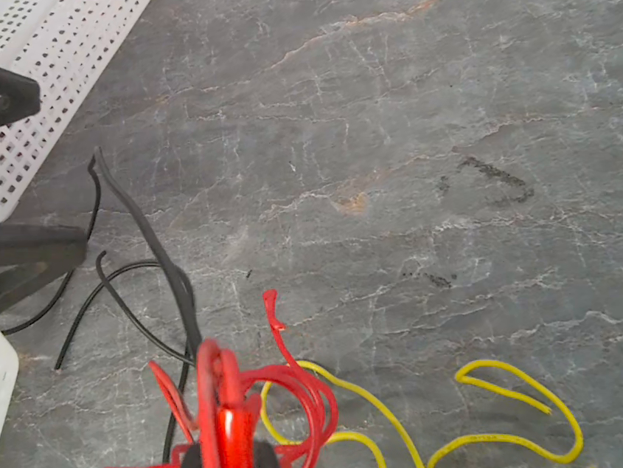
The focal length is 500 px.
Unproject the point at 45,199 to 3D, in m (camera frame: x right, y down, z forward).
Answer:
(-0.210, -0.025, 0.358)

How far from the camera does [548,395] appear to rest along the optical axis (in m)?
0.260

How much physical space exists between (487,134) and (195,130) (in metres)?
0.198

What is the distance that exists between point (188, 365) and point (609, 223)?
23.8 centimetres

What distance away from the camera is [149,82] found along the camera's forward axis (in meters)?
0.393

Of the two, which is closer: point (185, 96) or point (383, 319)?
point (383, 319)

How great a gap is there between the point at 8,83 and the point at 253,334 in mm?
181

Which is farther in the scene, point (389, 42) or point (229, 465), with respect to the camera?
point (389, 42)

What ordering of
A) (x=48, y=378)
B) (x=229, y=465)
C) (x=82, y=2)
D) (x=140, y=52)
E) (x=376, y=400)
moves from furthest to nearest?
(x=140, y=52) → (x=82, y=2) → (x=48, y=378) → (x=376, y=400) → (x=229, y=465)

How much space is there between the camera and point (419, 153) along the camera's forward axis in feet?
1.072

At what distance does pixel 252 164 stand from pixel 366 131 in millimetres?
79

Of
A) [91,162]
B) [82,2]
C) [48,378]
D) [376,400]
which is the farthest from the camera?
[91,162]

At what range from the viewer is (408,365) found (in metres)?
0.276

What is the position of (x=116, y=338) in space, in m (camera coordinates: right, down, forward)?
(-0.125, 0.061, 0.303)

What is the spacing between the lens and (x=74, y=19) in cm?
33.2

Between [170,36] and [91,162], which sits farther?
[170,36]

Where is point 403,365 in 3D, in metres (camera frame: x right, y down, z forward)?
(0.043, 0.062, 0.276)

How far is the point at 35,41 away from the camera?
0.297m

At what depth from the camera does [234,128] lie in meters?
0.358

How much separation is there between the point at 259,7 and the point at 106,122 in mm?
159

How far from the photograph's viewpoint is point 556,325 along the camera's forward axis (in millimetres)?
275

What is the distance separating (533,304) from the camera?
0.921ft

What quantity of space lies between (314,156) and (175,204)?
0.333ft
